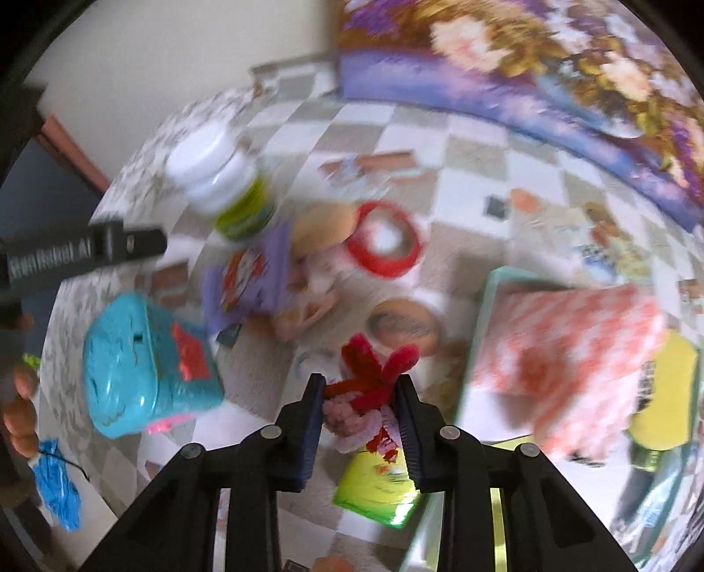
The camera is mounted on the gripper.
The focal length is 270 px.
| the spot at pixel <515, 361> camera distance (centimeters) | 13 |
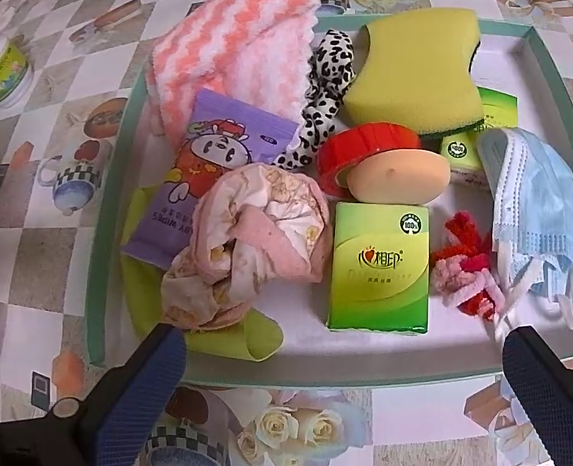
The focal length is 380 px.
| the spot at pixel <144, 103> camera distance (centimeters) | 25 |
